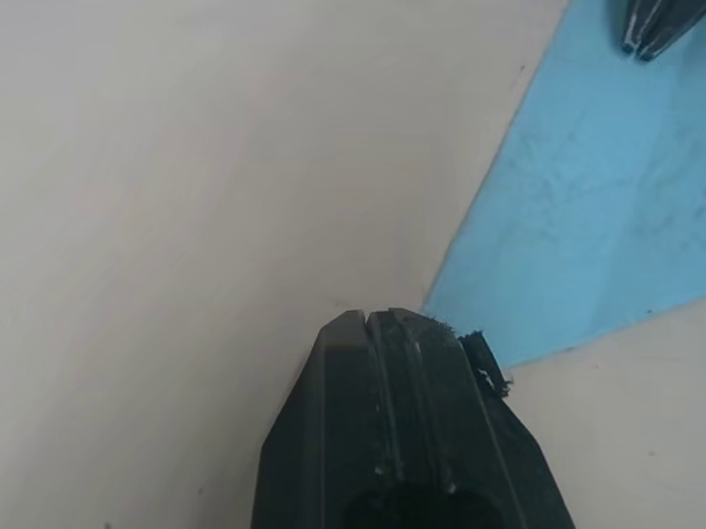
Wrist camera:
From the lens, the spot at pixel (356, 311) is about 9.1 centimeters away.
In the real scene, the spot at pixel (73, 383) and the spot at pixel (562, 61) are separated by 13.7 centimeters, point to point.
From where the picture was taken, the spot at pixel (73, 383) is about 9.7 centimeters away.
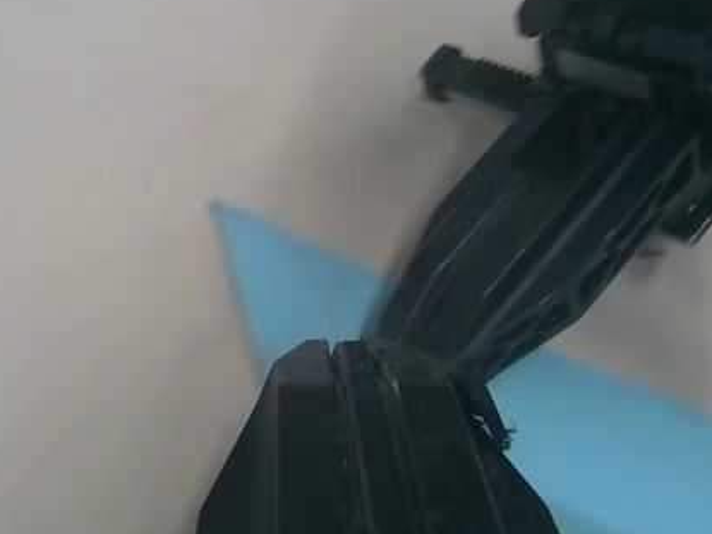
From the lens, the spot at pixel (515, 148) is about 13.5 centimeters away.
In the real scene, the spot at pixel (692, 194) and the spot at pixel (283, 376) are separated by 10.3 centimeters, point to point.
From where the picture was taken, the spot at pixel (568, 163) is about 13.0 centimeters away.
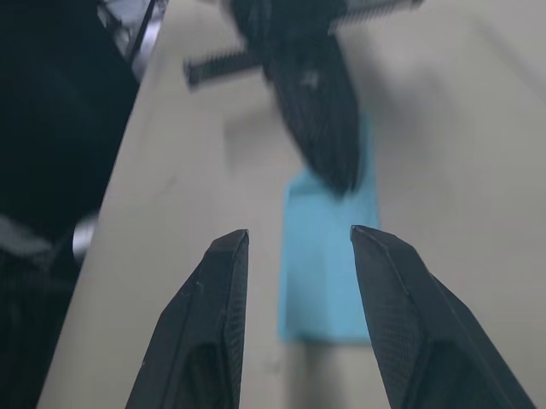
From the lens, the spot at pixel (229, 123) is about 20.1 centimeters away.
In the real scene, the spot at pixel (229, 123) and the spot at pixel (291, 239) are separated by 8.8 centimeters, point to point.
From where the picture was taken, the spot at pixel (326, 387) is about 11.5 centimeters away.
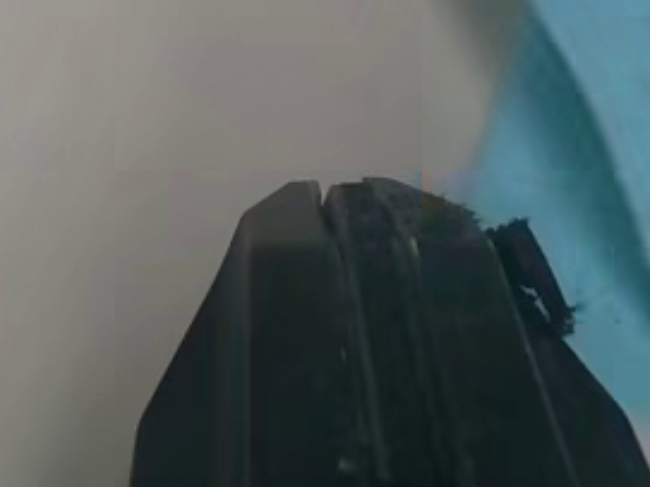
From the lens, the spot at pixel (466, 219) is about 7.6 centimeters away.
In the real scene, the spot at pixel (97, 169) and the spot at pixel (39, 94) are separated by 1.5 centimeters, point to point.
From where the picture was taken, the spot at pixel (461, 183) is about 11.1 centimeters away.
